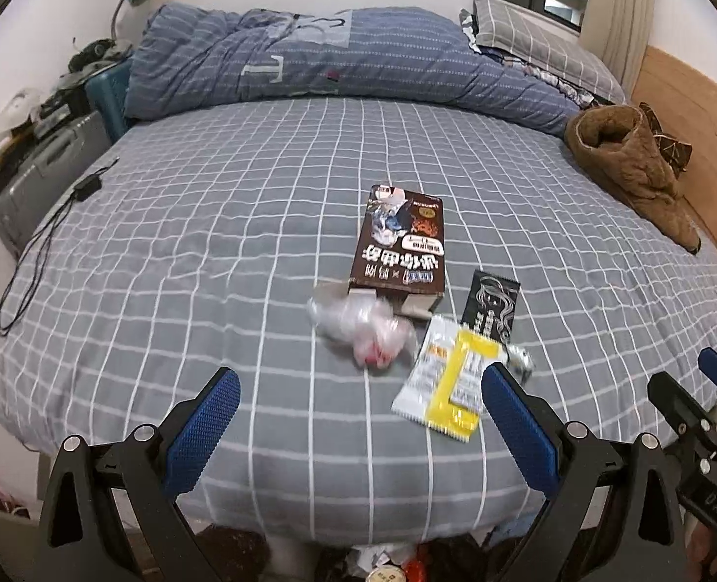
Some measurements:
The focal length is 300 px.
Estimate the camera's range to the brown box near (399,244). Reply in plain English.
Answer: It's 0.304 meters away.
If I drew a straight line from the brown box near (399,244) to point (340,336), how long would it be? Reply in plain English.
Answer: 0.115 meters
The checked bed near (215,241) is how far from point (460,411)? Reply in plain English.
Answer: They're about 0.342 meters apart.
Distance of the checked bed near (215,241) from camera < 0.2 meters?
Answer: Nope.
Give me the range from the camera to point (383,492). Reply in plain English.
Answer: Estimated at 0.204 meters.
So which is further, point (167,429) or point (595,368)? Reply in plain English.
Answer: I think point (595,368).
